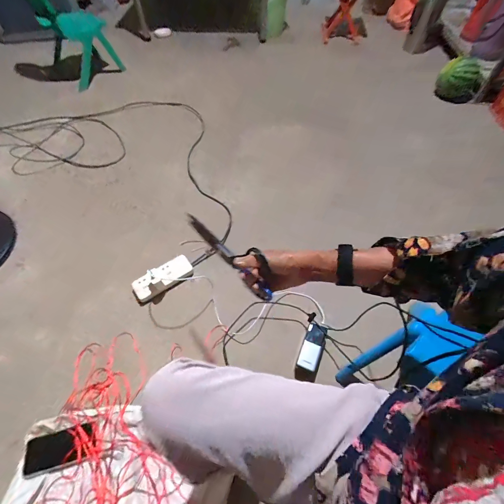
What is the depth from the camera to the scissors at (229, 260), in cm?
58.2
